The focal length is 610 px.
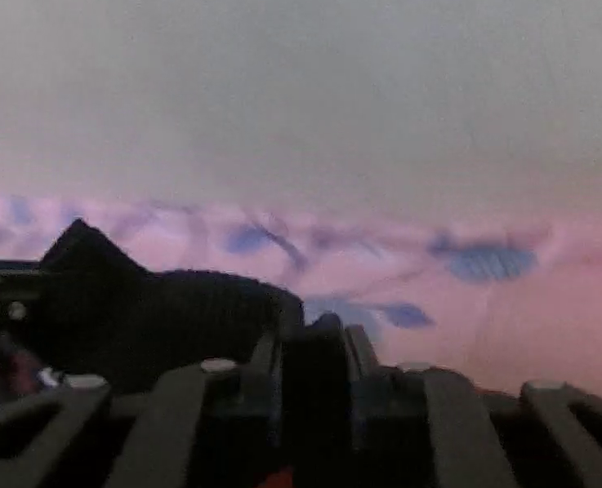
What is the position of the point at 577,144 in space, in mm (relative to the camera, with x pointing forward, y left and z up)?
(272, -137, 47)

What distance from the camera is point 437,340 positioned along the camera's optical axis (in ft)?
0.841

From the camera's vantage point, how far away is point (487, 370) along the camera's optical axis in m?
0.237

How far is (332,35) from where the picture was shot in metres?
0.292

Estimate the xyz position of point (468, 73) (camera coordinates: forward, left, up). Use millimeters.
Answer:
(274, -81, 81)

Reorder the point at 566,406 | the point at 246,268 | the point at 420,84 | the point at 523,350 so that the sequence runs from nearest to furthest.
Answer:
the point at 566,406 → the point at 523,350 → the point at 420,84 → the point at 246,268

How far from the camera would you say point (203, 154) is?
38.5cm

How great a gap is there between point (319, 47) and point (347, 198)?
9.4 centimetres

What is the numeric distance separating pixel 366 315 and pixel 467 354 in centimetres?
5.6

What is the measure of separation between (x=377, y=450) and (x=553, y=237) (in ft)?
0.746

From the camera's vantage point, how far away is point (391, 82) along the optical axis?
0.297 meters

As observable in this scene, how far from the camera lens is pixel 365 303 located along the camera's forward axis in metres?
0.289

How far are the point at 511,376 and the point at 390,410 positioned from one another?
16.3 cm

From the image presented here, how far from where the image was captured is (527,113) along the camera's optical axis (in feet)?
0.899

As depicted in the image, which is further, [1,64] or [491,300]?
[1,64]

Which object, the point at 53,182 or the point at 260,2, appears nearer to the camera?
the point at 260,2

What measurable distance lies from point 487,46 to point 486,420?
0.223 metres

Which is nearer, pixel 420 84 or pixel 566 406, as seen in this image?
pixel 566 406

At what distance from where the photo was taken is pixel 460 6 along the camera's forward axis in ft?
0.824

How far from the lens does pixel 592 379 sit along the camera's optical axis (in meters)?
0.214

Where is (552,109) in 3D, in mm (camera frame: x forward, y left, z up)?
(266, -121, 63)

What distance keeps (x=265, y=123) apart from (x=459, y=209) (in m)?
0.124

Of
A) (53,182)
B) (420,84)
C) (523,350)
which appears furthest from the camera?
(53,182)
